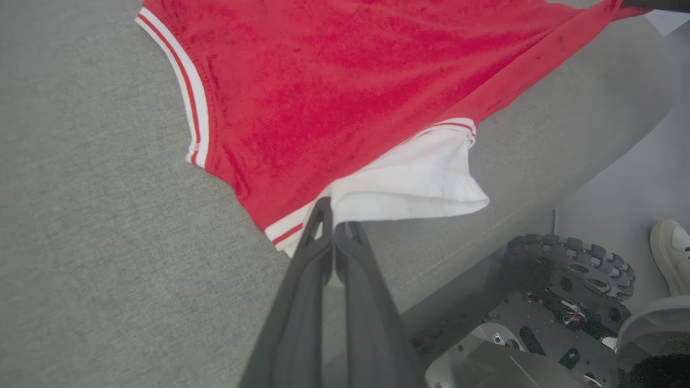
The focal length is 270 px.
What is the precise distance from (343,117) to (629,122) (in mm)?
368

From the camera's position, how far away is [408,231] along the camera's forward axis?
216 mm

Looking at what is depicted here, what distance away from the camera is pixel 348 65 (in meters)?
0.24

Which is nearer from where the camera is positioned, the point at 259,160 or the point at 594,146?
the point at 259,160

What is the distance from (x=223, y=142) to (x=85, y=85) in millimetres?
120

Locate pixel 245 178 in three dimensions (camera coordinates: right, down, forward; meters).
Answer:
(-0.073, -0.005, 0.195)

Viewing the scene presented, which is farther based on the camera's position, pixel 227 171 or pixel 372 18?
pixel 372 18

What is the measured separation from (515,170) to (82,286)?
355 millimetres

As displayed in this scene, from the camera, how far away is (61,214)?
167 mm

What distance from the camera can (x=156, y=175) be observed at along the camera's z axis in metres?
0.18

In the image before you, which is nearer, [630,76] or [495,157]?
[495,157]

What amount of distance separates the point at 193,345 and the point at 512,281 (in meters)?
0.51

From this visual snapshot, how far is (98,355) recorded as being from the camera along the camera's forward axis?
0.15m

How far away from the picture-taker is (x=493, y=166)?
249 mm

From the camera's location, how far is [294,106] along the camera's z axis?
0.712 ft

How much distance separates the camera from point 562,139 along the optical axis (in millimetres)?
277

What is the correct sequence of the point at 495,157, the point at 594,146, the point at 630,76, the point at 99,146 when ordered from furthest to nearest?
the point at 630,76 > the point at 594,146 > the point at 495,157 > the point at 99,146

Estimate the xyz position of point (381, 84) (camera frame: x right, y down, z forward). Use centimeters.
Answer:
(3.4, -9.1, 23.7)

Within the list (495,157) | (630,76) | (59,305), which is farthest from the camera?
(630,76)

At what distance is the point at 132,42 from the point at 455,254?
12.87 inches

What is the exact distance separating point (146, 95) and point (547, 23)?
16.62 inches

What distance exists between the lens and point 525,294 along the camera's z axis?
45.0cm

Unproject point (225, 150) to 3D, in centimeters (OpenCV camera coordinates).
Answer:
(-8.9, -2.7, 19.7)
